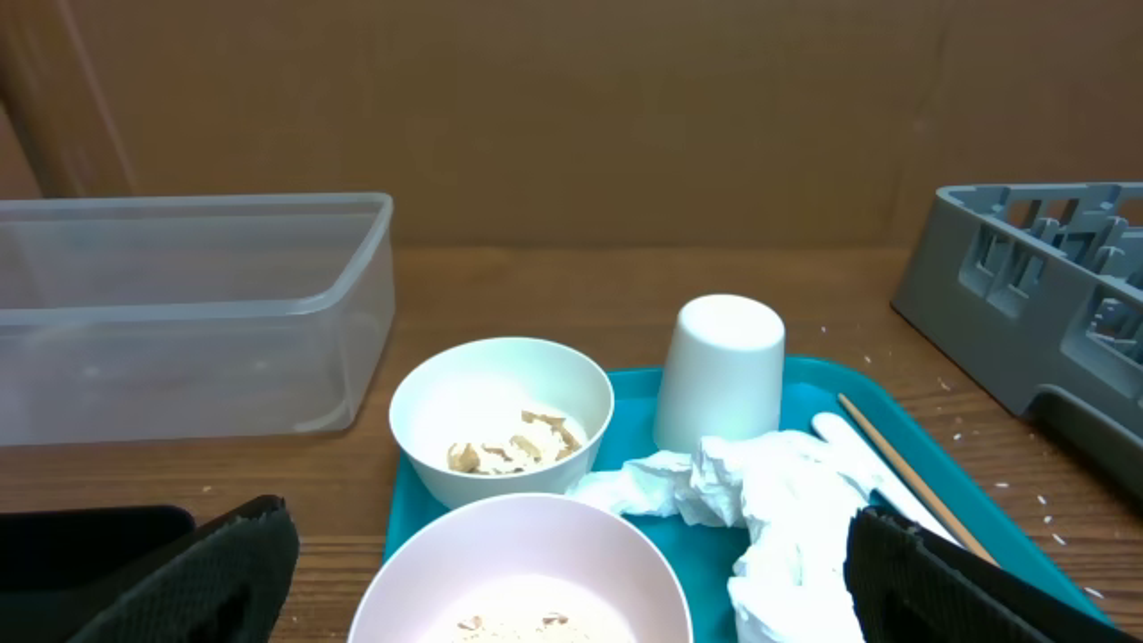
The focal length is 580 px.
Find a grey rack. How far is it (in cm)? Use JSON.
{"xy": [1018, 293], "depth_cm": 38.1}
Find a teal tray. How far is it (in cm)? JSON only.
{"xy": [700, 551], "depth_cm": 28.4}
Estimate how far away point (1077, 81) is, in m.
0.542
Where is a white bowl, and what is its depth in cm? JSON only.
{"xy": [533, 552], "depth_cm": 25.3}
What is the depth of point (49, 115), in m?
0.545
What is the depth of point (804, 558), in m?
0.228
